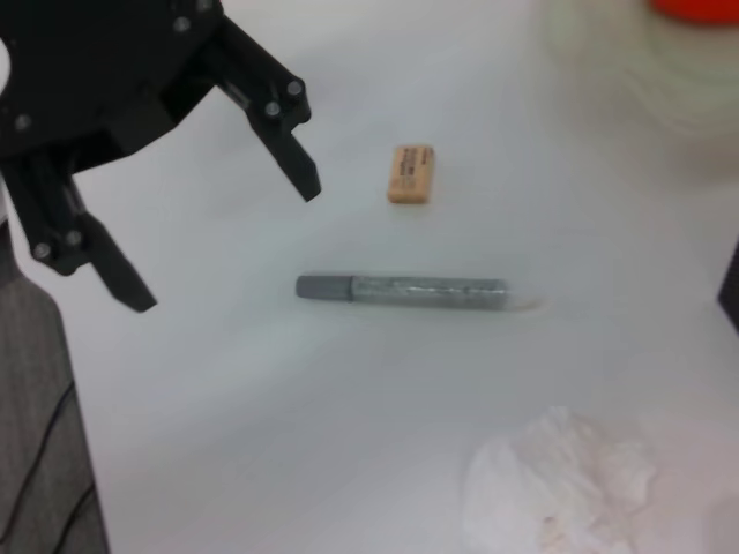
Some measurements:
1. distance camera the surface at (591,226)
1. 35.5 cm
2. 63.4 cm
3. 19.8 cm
1
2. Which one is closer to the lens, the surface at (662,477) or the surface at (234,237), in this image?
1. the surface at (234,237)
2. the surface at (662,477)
2
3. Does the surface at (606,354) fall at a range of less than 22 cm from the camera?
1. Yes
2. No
2
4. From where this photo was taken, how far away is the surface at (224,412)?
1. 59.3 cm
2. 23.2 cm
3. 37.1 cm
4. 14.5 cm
3
